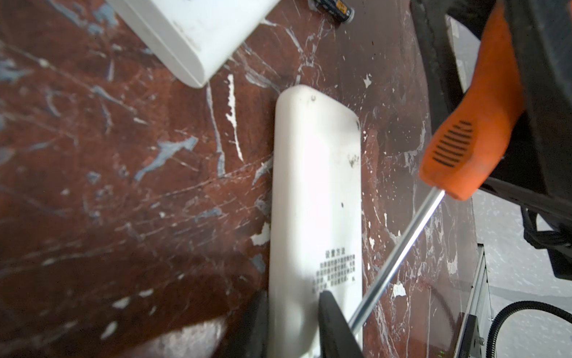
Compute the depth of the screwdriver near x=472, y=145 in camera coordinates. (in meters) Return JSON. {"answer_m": 0.082}
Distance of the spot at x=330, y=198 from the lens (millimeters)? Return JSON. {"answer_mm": 108}
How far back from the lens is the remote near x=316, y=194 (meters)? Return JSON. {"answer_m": 0.101}
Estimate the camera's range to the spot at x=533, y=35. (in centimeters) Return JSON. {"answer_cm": 6.1}
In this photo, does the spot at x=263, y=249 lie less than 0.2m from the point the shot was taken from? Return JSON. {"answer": true}
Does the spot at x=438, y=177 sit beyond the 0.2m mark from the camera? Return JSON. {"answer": false}
